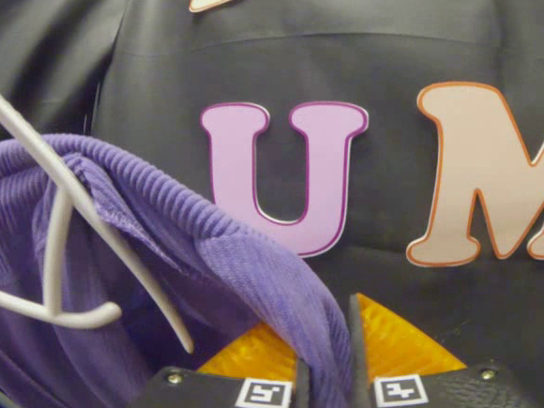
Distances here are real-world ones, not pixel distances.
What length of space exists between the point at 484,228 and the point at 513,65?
0.960 ft

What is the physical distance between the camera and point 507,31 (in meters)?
0.28

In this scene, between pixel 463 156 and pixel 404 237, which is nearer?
pixel 463 156

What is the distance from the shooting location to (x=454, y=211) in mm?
366

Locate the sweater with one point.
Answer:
(101, 270)

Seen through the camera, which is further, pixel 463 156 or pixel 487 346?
pixel 487 346

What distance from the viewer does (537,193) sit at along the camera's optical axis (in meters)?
0.31

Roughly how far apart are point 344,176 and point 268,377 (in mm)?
389

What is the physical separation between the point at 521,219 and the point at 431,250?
5.93 inches

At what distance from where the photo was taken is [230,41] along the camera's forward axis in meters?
0.49

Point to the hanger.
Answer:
(56, 249)

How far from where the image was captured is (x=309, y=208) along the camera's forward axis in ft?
1.55

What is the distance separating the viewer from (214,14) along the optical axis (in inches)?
20.09

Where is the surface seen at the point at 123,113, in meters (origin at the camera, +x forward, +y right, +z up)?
(0.613, -0.358, 0.225)

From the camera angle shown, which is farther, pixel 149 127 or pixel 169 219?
pixel 149 127

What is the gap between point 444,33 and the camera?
331mm

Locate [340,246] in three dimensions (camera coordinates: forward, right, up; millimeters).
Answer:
(463, 106, -77)

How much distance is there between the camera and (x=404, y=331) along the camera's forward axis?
3.90 inches

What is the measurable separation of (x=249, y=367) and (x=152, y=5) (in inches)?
33.85
